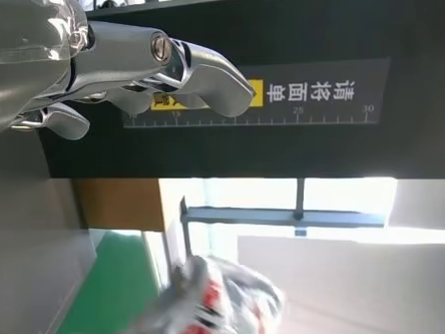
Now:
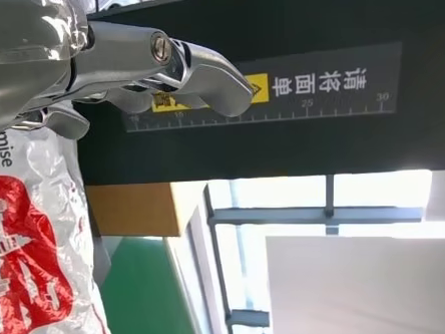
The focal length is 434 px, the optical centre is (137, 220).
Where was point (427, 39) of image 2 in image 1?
[411, 58]
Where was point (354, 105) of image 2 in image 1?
[341, 115]
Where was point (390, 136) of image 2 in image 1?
[372, 146]
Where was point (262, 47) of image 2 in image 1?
[260, 54]
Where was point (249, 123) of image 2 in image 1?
[243, 126]
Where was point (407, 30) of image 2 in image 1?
[394, 48]
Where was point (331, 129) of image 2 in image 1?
[319, 136]
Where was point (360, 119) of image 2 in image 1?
[346, 128]
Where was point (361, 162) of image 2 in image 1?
[344, 168]
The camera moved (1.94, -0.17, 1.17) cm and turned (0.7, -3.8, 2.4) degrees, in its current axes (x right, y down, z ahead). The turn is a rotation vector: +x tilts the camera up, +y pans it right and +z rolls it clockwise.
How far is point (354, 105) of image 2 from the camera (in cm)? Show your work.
Match in image 1: (341, 115)
Lens distortion: small
Without the rotation = (341, 115) rotated by (-0.7, 3.8, -2.4) degrees = (372, 108)
Shift in x = 372 − 354 = 18 px
Pixels from centre = 372 − 137 = 235 px
Depth = (focal length × move right − pixels from centre × move ahead) / shift = (434 × 1.94 − 235 × 1.17) / 18 = (841.96 − 274.95) / 18 = 567.01 / 18 = 31.5 cm
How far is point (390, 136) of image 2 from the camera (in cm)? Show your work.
Match in image 1: (372, 146)
Lens distortion: small
Without the rotation = (372, 146) rotated by (-0.7, 3.8, -2.4) degrees = (407, 138)
Shift in x = 407 − 390 = 17 px
Pixels from centre = 407 − 137 = 270 px
Depth = (focal length × move right − pixels from centre × move ahead) / shift = (434 × 1.94 − 270 × 1.17) / 17 = (841.96 − 315.9) / 17 = 526.06 / 17 = 30.9 cm
